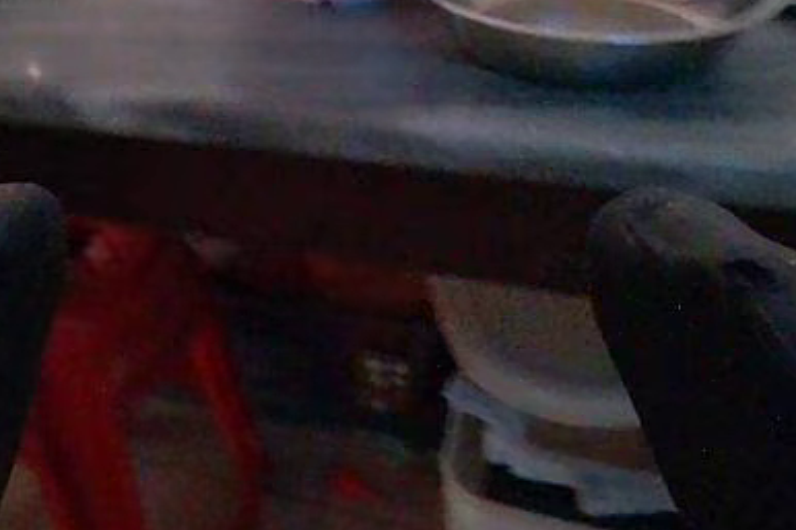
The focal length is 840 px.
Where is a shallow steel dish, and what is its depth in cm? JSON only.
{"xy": [564, 7], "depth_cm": 36.2}
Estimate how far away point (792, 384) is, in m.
0.065
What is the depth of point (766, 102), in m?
0.296
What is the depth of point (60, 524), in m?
0.661
